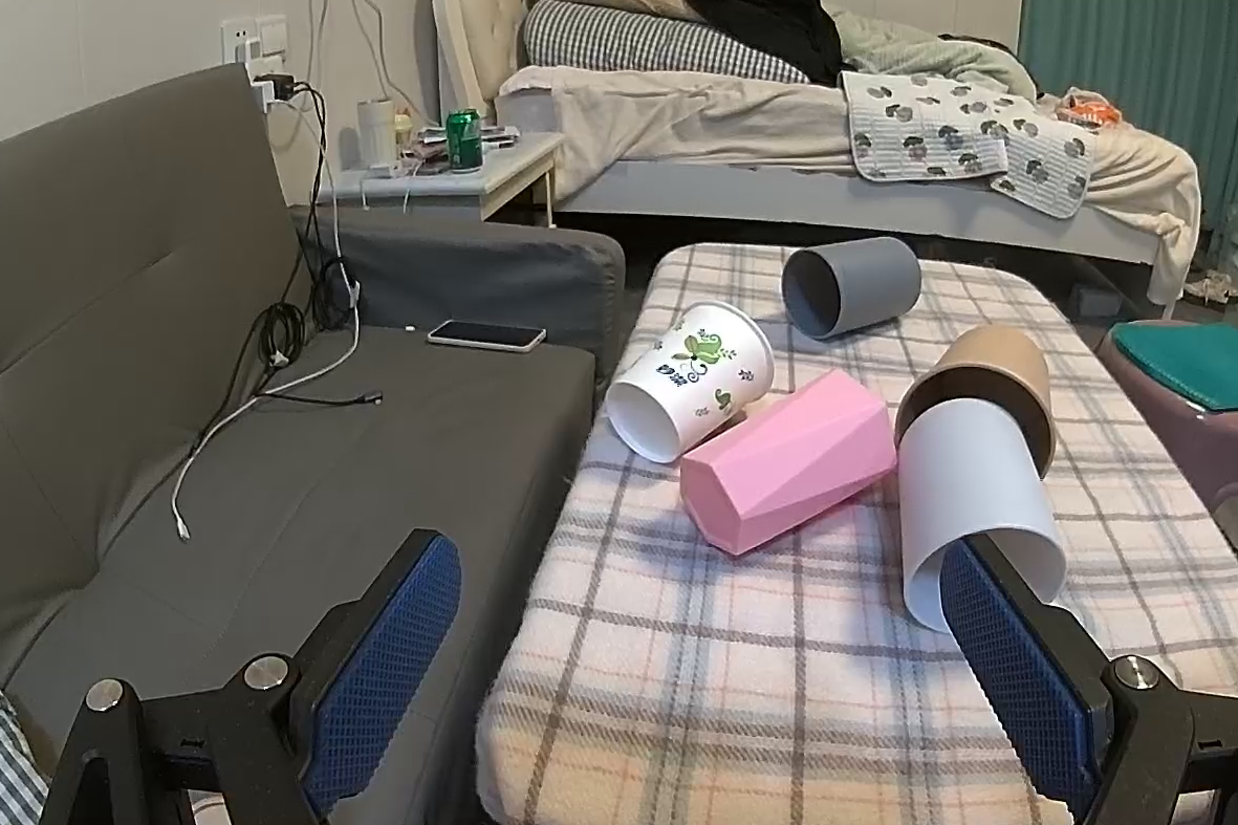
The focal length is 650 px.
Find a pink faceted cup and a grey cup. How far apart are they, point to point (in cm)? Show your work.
Pink faceted cup: pixel (786, 461), depth: about 28.9 cm
Grey cup: pixel (849, 283), depth: about 46.6 cm
Offset across the image: about 12.6 cm
Depth offset = 46.6 - 28.9 = 17.7 cm
Straight-line distance = sqrt(offset across the image^2 + depth offset^2) = sqrt(12.6^2 + 17.7^2) = 21.7 cm
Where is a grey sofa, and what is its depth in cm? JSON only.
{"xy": [144, 380], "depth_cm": 54.8}
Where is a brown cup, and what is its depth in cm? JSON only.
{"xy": [983, 380], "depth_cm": 30.5}
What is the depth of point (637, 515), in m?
0.322
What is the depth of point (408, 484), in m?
0.618
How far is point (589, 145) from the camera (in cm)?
152.0
